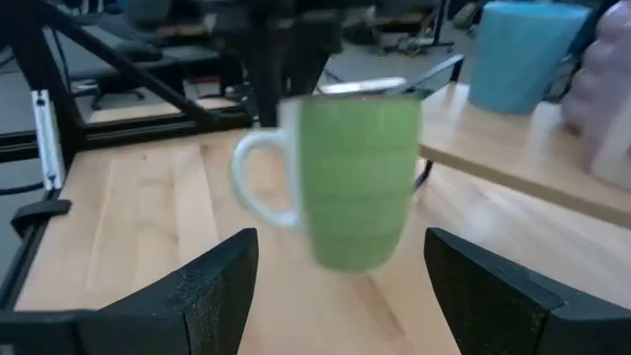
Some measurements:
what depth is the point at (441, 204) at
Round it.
approximately 46 centimetres
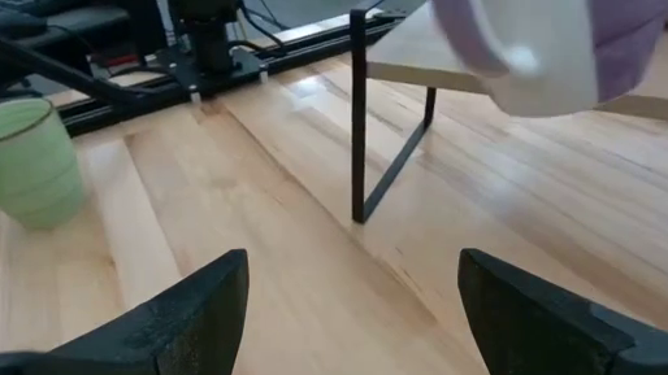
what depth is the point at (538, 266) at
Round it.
approximately 32 centimetres
